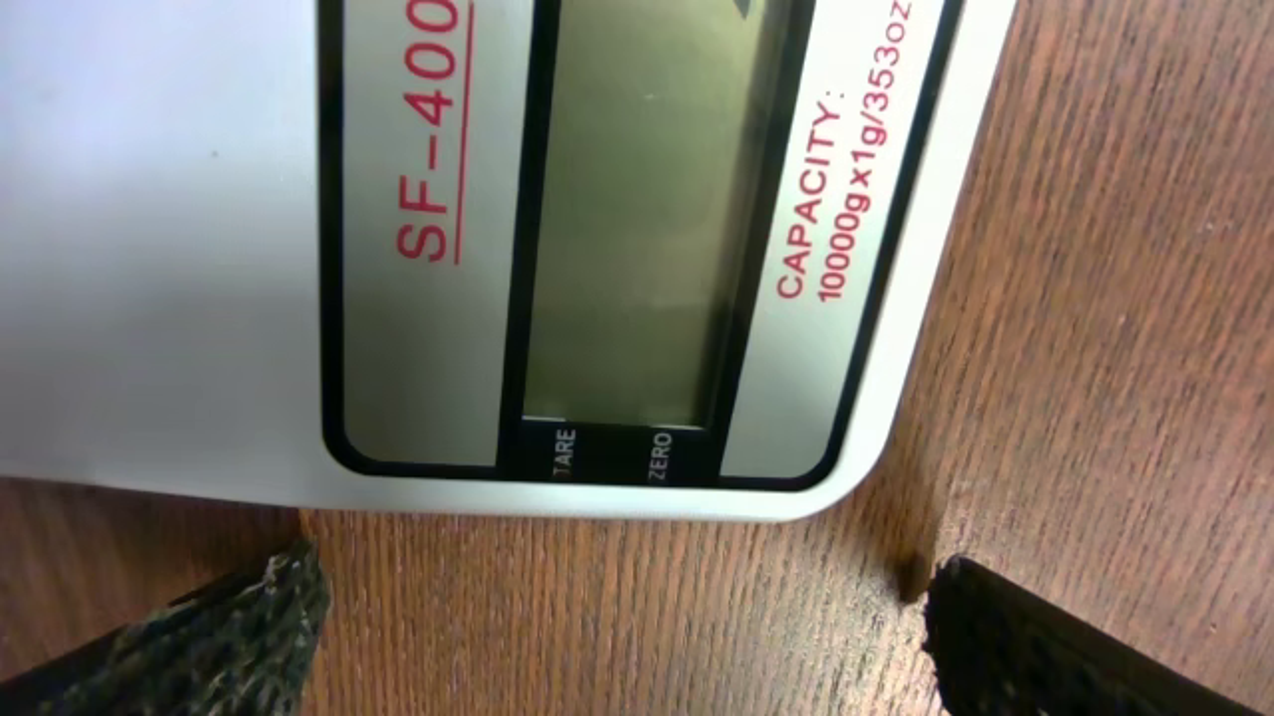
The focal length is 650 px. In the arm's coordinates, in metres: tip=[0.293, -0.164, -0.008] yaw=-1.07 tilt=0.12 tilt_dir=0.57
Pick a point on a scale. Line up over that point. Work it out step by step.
Scale: pixel (510, 277)
Where the gripper would land: (632, 573)
Offset right in the picture ≈ -0.012 m
Offset up in the picture ≈ 0.050 m
Picture right, in the arm's axes = (cos(yaw), sin(yaw)) = (cos(-1.07), sin(-1.07)) = (0.480, -0.877)
Picture up, in the arm's axes = (-sin(yaw), cos(yaw)) = (0.877, 0.480)
Move = offset right * picture right + offset up * picture up = -0.012 * (0.480, -0.877) + 0.050 * (0.877, 0.480) = (0.038, 0.035) m
Goal = tip + move = (0.293, -0.164) + (0.038, 0.035) = (0.331, -0.129) m
Distance to move = sqrt(0.038^2 + 0.035^2) = 0.052 m
Lined up already (within 0.02 m)? 0.052 >= 0.02, so no
